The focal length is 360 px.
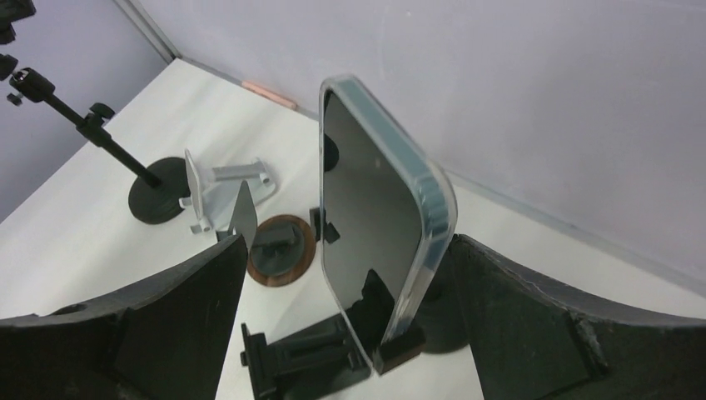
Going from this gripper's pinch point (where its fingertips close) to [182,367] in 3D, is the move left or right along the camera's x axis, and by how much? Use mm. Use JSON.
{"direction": "left", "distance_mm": 42}

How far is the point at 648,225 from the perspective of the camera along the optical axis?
1.027ft

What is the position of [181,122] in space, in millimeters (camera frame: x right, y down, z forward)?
(-292, -135, 619)

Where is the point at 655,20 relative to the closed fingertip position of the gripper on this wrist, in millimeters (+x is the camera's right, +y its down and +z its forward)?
(163, -113, 40)

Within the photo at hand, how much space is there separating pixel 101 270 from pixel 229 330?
1.617 ft

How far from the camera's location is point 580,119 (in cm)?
27.0

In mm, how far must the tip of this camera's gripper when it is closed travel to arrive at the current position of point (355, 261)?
20

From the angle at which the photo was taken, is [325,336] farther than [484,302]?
Yes

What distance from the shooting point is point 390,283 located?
13.7cm

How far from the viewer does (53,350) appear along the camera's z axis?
0.173 feet

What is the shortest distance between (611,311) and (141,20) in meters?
0.84

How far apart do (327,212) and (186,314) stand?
0.10m

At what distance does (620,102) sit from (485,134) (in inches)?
4.96

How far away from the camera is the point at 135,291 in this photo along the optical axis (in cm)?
8.7

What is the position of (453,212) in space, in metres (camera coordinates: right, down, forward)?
(0.030, 0.003, 0.106)

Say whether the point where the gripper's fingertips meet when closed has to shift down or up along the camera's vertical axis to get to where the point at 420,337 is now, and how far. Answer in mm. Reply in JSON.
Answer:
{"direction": "down", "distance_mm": 46}

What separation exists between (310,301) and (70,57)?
627 mm

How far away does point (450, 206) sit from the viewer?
4.09 inches

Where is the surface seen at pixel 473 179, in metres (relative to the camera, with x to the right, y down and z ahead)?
(0.146, -0.026, 0.430)

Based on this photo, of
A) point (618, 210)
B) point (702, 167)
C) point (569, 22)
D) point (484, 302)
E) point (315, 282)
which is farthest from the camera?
point (315, 282)

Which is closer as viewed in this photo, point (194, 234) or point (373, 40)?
point (373, 40)

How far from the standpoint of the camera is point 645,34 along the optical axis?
7.79 inches

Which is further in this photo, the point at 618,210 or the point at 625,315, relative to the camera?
the point at 618,210

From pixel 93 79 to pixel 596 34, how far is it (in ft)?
2.61

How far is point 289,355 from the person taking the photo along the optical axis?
343 mm

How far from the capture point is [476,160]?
0.40 m

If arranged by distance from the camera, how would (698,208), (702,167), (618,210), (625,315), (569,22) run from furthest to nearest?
(618,210), (698,208), (702,167), (569,22), (625,315)
